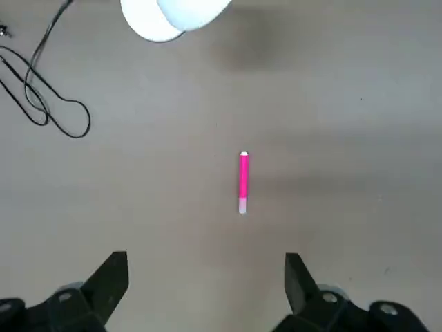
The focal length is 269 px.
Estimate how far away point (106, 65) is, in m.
0.534
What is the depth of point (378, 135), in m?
0.559
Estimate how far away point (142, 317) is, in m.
0.643
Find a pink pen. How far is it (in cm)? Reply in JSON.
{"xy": [243, 181], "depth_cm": 56.9}
